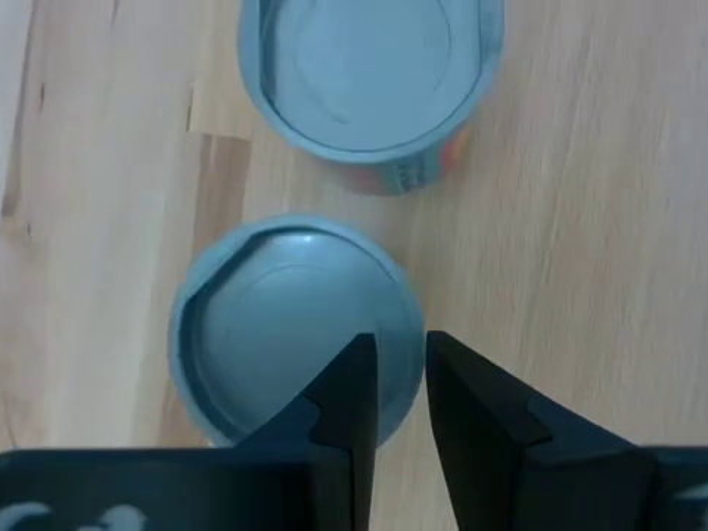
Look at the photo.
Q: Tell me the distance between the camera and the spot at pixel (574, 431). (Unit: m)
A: 0.06
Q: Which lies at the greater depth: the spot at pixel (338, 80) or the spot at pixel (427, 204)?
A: spot at pixel (427, 204)
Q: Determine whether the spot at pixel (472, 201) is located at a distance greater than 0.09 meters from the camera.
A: yes
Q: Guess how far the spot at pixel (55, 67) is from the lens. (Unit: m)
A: 0.24
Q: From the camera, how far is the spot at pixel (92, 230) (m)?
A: 0.24
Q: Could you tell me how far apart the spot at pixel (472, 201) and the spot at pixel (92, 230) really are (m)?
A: 0.18
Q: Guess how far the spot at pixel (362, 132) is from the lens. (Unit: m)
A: 0.12
